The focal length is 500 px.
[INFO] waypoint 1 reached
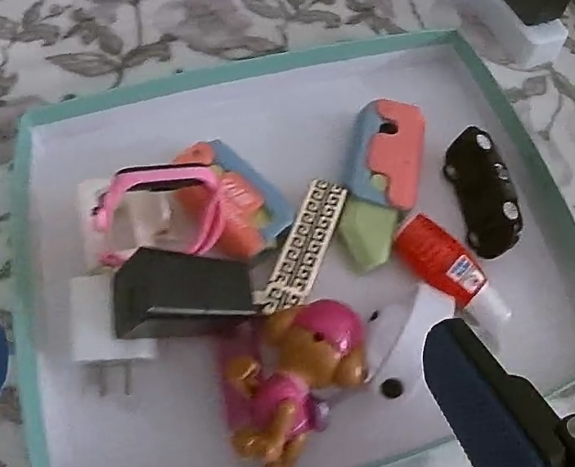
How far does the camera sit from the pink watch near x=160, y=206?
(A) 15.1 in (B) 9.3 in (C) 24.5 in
(B) 9.3 in
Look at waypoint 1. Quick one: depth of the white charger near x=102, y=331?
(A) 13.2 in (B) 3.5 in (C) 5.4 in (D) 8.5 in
(D) 8.5 in
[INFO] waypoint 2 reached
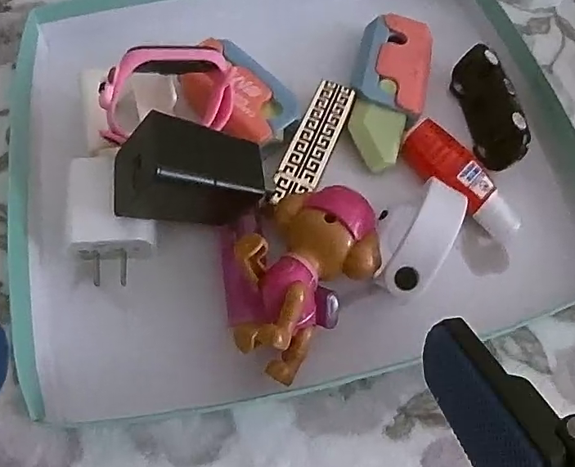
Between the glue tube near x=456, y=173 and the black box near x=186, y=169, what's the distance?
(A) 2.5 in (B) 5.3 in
(B) 5.3 in
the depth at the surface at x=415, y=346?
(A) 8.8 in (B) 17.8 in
(A) 8.8 in
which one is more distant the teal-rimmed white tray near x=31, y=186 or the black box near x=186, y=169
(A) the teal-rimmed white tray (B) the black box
(A) the teal-rimmed white tray
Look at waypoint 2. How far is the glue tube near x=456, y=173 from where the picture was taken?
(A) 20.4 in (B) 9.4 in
(B) 9.4 in
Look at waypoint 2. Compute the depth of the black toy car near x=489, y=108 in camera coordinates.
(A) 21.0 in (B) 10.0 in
(B) 10.0 in
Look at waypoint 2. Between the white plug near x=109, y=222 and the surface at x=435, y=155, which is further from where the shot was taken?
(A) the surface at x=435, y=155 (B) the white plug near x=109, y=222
(A) the surface at x=435, y=155
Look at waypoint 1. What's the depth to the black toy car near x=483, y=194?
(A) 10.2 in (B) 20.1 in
(A) 10.2 in
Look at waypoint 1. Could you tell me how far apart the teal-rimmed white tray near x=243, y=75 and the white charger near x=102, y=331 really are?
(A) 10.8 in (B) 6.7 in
(B) 6.7 in
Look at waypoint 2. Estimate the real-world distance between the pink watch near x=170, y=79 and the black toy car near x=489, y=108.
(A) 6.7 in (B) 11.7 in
(A) 6.7 in
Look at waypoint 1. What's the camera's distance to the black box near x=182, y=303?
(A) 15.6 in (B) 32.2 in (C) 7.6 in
(C) 7.6 in
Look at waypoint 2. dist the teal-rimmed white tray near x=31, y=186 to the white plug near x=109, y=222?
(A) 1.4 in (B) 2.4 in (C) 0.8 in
(B) 2.4 in
